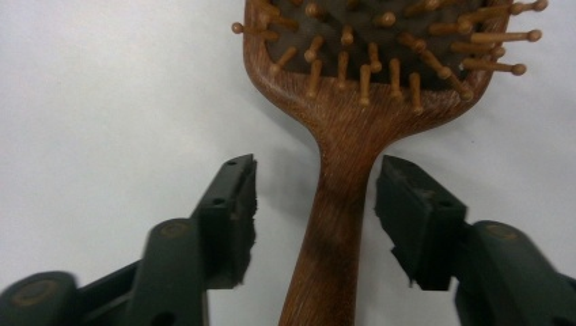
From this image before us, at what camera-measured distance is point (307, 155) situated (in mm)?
114

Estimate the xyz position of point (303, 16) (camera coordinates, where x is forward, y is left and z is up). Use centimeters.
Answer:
(7.0, -0.4, 3.4)

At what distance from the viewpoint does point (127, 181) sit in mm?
121

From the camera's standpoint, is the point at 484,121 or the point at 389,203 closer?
the point at 389,203

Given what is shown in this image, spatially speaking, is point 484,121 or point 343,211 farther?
point 484,121

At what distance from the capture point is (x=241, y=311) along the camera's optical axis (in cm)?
12.6

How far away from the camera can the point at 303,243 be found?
0.298 ft

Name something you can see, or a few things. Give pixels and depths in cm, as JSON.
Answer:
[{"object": "handle", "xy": [332, 224], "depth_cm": 8.6}]

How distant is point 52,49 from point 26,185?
0.058 metres

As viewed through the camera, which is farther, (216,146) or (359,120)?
(216,146)

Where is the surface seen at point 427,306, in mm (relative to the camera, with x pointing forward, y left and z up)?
(119, -57, -58)

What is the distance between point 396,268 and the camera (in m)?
0.118

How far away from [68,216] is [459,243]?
0.146 m

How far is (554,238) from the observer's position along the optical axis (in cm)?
11.1

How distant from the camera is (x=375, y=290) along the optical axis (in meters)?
0.120

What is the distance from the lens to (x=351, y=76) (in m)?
0.076

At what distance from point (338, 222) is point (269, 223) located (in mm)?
40

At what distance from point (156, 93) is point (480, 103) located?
0.121 meters
